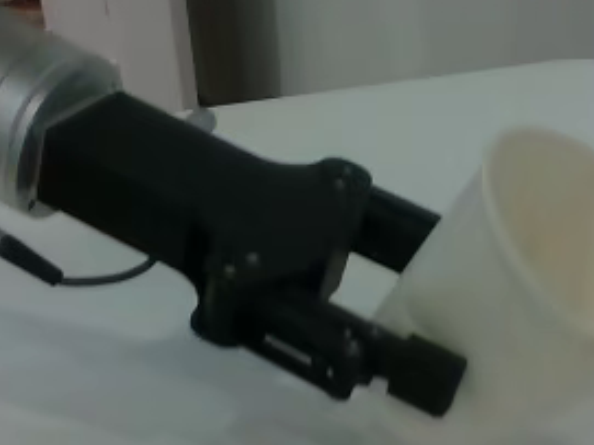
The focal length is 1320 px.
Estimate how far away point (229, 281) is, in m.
0.36
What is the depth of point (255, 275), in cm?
35.8
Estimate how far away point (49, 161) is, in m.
0.38
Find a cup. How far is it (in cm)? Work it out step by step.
Position in the image: (489, 279)
Edges: (467, 188), (568, 407)
Span in the image = √((568 - 467)² + (407 - 188)²) = 241 px
True span ≈ 6.7 cm
Depth = focal length · true span / span in the image = 1320 · 6.7 / 241 = 36.7 cm
